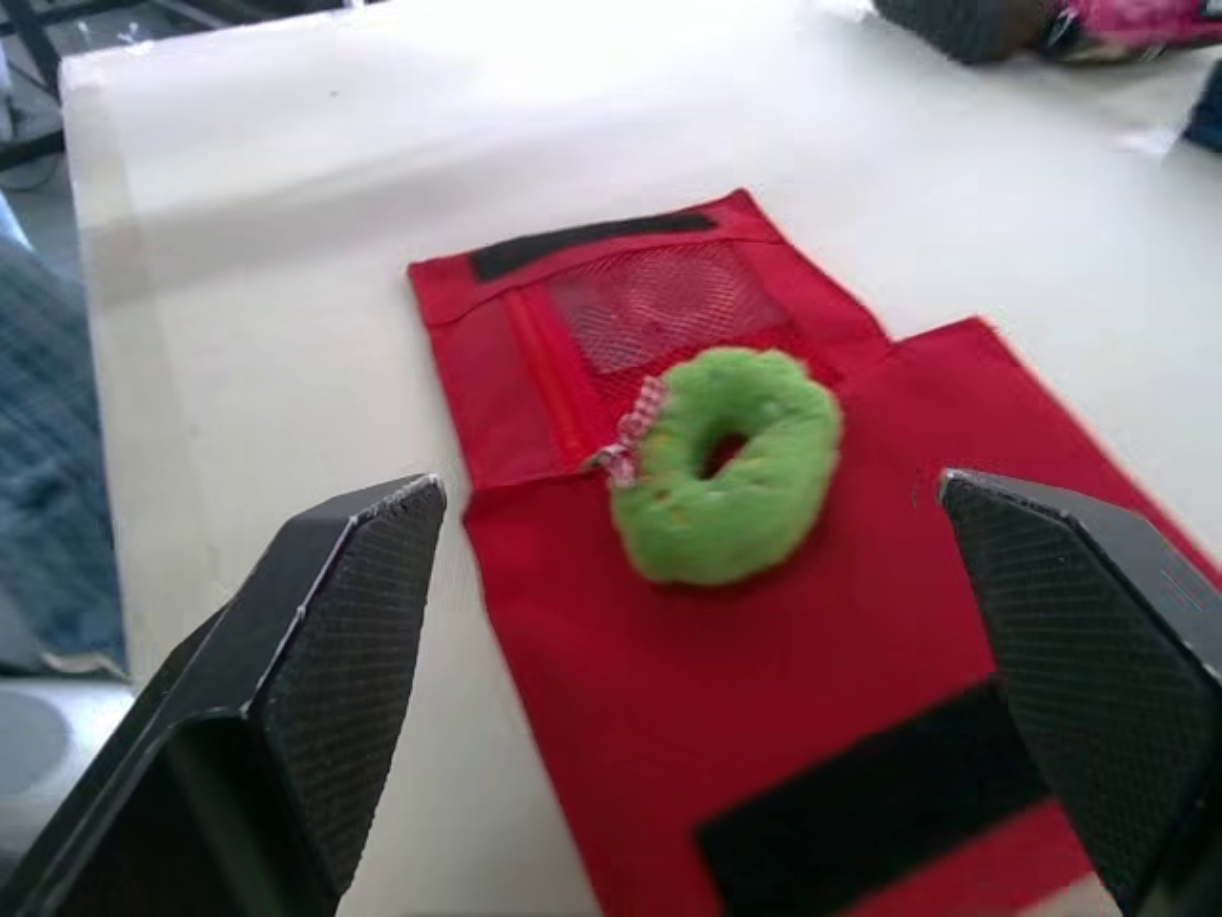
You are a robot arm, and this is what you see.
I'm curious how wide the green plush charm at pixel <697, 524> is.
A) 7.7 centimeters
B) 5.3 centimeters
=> B
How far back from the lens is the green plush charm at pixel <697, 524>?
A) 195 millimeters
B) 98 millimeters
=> A
